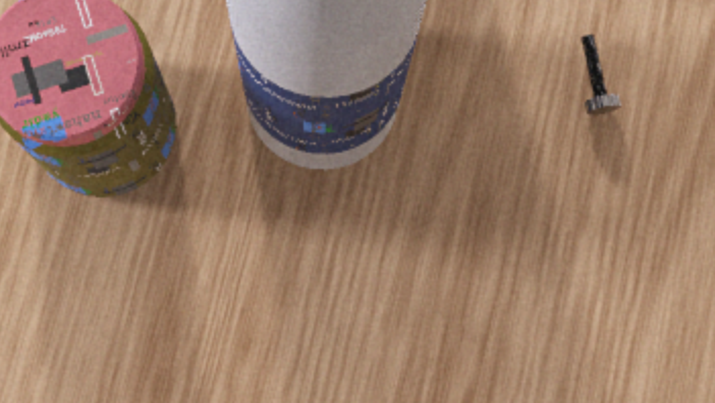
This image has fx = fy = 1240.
Measure the bolt @ (597, 84) to the surface at (76, 70), straight line. I need it in inches. Return JSON.
Answer:
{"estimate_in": 11.8}
How far away from the viewer does the bolt @ (597, 84) sit in inches? Return JSON.
Answer:
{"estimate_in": 27.9}
Depth check: which is nearer the camera, the jar @ (80, 90) or the surface at (159, 165)? Return JSON.
Answer:
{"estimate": "jar @ (80, 90)"}
From this vantage point, how far off is the surface at (41, 98) in inches? Return JSON.
Answer:
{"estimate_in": 22.6}
The surface at (117, 137) is how far from the camera in inches? Return JSON.
Answer:
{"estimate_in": 23.3}
